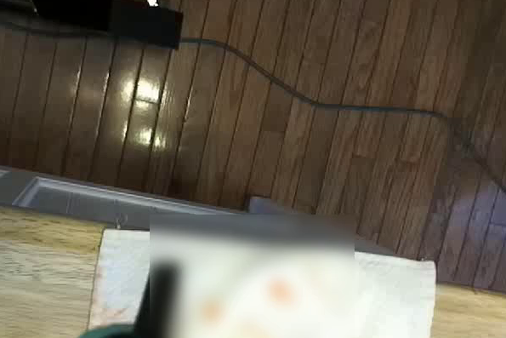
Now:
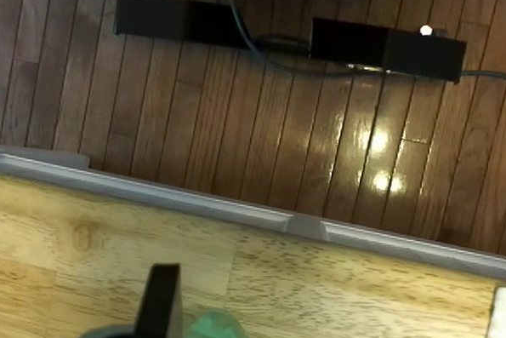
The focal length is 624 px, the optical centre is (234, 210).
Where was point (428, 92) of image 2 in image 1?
[157, 56]
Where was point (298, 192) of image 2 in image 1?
[37, 148]
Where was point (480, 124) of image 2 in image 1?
[203, 87]
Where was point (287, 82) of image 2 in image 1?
[20, 39]
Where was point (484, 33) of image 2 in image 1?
[204, 5]
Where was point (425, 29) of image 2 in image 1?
out of view
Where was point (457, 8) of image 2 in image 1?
out of view
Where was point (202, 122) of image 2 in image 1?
out of view
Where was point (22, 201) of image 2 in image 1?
out of view
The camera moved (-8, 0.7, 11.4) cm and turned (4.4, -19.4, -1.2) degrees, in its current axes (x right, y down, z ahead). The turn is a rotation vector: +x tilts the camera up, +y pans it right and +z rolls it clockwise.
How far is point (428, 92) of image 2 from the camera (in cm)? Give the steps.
In image 1: (157, 56)
Lens distortion: small
Corrected for the turn = (157, 56) rotated by (-4.4, 19.4, 1.2) degrees = (373, 105)
Parallax in x = 373 - 428 = -55 px
Pixels from centre = 373 - 234 = 139 px
Depth = (focal length · move right - pixels from centre · move ahead) / parallax = (624 · (-8) - 139 · 11.4) / (-55) = (-4992 - 1584.6) / (-55) = -6576.6 / (-55) = 119.6 cm
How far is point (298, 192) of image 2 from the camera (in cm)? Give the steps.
In image 1: (37, 148)
Lens distortion: small
Corrected for the turn = (37, 148) rotated by (-4.4, 19.4, 1.2) degrees = (256, 197)
Parallax in x = 256 - 298 = -42 px
Pixels from centre = 256 - 234 = 22 px
Depth = (focal length · move right - pixels from centre · move ahead) / parallax = (624 · (-8) - 22 · 11.4) / (-42) = (-4992 - 250.8) / (-42) = -5242.8 / (-42) = 124.8 cm
